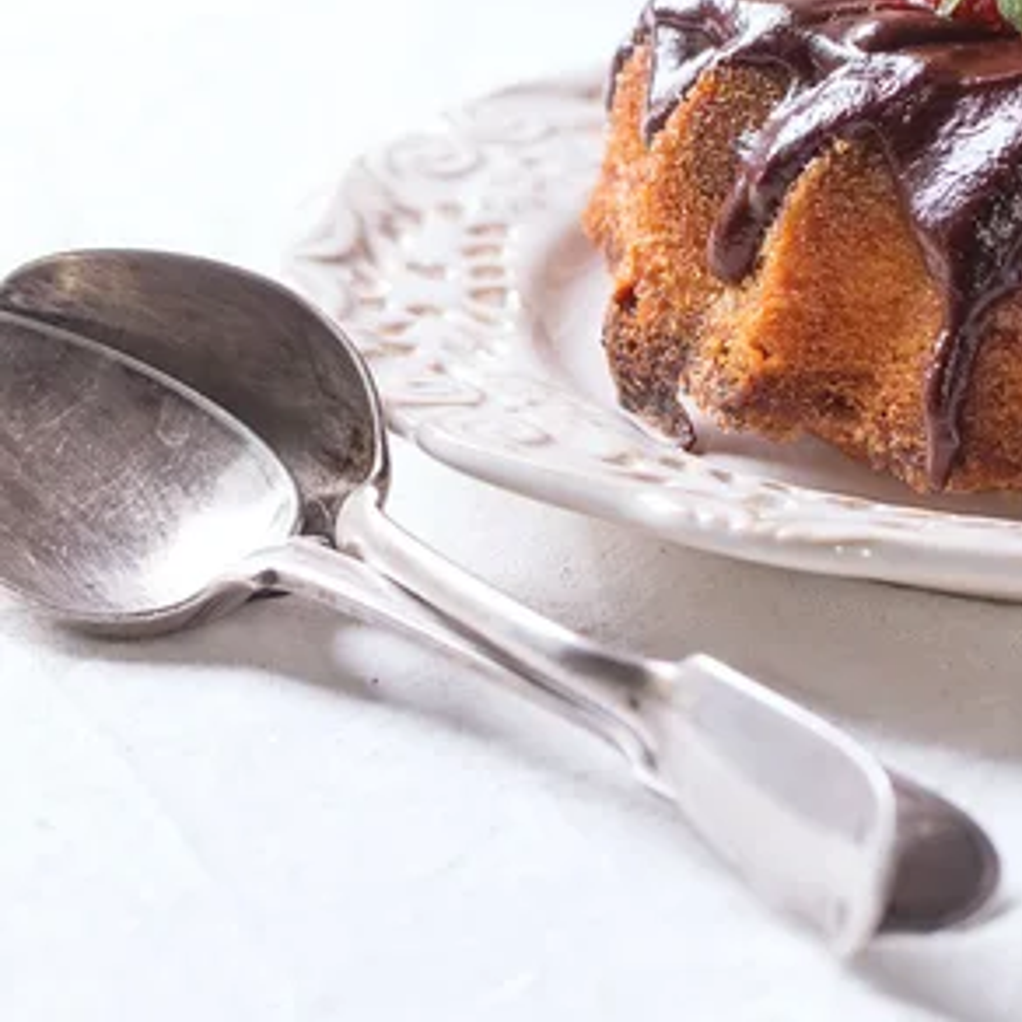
The estimated depth of the spoon handle at (421, 628) from the camera is 16.4 in.
